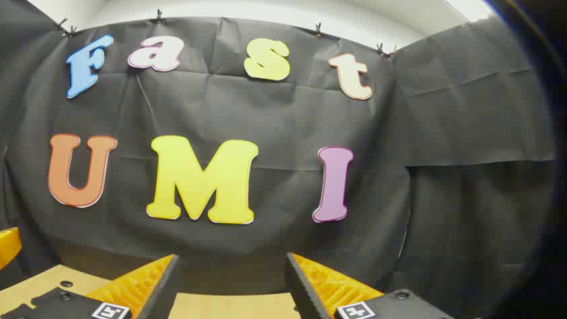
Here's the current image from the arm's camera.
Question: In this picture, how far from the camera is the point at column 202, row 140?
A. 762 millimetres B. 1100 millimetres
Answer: A. 762 millimetres

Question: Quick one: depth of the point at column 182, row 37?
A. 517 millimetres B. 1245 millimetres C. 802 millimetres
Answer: C. 802 millimetres

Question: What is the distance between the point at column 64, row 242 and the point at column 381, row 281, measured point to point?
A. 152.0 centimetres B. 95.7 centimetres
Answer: A. 152.0 centimetres

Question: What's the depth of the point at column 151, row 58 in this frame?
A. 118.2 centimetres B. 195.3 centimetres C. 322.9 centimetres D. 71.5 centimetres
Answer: D. 71.5 centimetres

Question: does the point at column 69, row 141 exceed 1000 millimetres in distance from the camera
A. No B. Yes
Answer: A. No

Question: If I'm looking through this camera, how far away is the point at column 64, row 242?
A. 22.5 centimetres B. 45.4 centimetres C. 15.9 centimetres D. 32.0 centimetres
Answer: B. 45.4 centimetres

